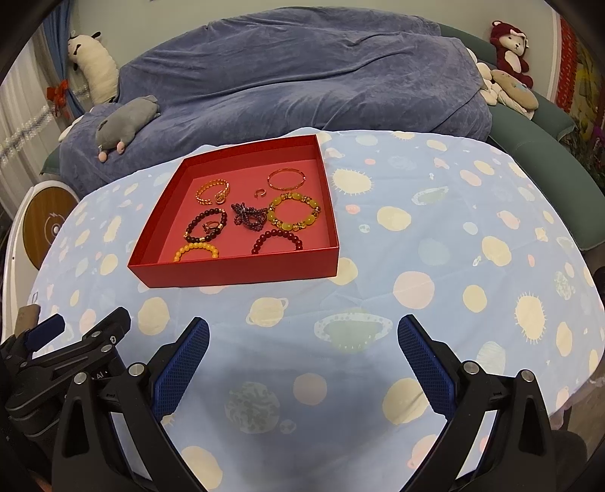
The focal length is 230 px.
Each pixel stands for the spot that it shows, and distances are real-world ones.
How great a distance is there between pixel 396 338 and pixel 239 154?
0.360 meters

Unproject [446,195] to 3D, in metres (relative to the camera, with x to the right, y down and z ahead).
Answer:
(0.220, -0.090, 0.305)

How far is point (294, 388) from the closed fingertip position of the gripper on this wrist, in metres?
0.096

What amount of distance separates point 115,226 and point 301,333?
1.351 feet

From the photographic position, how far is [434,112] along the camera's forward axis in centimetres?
74.3

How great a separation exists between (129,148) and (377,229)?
3.668 ft

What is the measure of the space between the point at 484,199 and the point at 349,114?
0.658 metres

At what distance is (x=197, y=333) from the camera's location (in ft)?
0.292

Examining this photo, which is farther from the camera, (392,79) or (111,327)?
(392,79)

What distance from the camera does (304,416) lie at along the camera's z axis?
165mm

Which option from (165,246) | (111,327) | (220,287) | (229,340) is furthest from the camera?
(165,246)

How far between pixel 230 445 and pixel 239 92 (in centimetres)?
126.1

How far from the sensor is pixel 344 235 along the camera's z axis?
0.905 ft

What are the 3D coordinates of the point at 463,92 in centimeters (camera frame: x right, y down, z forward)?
(77.7, -78.8, 73.1)

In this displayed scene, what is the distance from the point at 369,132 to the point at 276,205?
0.296 meters

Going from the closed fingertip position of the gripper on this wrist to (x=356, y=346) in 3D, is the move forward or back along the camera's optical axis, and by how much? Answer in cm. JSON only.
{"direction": "forward", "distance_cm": 6.9}

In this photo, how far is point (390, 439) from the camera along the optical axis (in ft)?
0.464

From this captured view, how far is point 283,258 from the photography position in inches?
8.41

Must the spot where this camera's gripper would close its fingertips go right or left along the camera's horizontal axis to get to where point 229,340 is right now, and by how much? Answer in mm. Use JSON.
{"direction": "left", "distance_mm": 74}

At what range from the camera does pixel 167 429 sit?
15.3 centimetres

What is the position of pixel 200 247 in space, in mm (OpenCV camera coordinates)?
(-134, -9, 284)

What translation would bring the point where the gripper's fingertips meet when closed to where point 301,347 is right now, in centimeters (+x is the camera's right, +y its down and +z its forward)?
(-0.4, 4.8, 7.5)

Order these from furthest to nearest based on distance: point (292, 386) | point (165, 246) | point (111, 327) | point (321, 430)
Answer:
point (165, 246) > point (292, 386) > point (321, 430) > point (111, 327)

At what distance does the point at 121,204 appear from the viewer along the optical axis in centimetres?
39.4

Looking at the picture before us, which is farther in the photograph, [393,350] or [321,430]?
[393,350]

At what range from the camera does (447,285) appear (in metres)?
0.222

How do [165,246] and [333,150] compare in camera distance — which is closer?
[165,246]
